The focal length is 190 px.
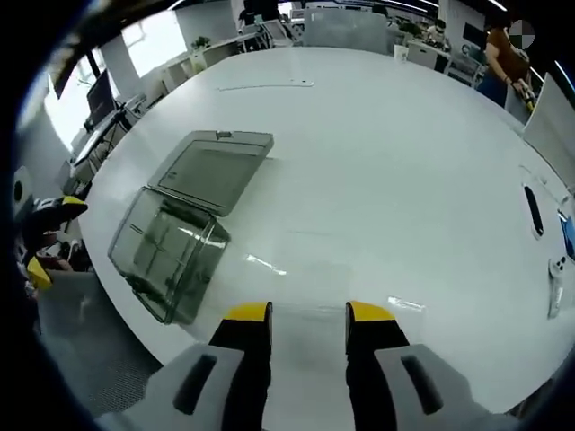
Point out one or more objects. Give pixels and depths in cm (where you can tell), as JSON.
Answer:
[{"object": "clear box", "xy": [184, 242]}, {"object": "white table", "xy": [386, 162], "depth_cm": 23.3}, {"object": "clear divider", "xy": [310, 287]}]

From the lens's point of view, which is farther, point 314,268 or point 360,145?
point 360,145

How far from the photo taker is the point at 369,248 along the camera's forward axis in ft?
0.590

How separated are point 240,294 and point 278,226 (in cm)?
8.2

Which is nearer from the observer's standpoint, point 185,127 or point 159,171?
point 159,171

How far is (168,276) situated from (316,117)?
32.9 cm

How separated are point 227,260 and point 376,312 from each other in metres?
0.155

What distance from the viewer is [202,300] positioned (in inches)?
6.55

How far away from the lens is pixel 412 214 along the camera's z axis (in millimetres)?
192

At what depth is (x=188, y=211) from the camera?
188mm

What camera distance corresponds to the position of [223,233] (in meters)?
0.181

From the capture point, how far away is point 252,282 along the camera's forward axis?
0.174 metres

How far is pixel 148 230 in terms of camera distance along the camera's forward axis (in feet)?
0.701

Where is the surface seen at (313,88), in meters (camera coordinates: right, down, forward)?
(0.024, -0.303, 0.362)

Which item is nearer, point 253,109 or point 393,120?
point 393,120

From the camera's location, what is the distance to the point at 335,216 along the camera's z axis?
0.200 meters

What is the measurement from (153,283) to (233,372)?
215 mm

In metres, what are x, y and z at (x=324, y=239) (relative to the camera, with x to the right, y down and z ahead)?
(0.022, 0.020, 0.189)
